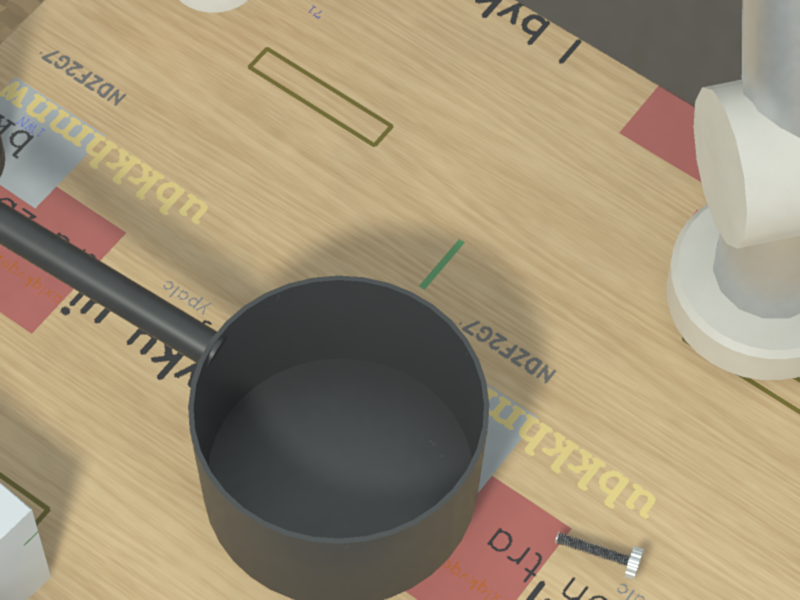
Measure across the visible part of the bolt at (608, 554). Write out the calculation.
Real span ~ 5.1 cm
Edge pixels: (556, 537), (638, 564)
Span in pixels = sqrt((638 - 556)**2 + (564 - 537)**2) = 86 px
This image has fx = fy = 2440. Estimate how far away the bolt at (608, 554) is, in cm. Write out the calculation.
Depth = focal length * real span / span in pixels = 2440 * 5.1 / 86 = 144.7 cm
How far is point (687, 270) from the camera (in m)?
1.49
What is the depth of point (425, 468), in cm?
145.6
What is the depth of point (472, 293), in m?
1.52
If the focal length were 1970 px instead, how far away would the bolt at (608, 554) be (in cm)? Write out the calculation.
Depth = focal length * real span / span in pixels = 1970 * 5.1 / 86 = 116.8 cm
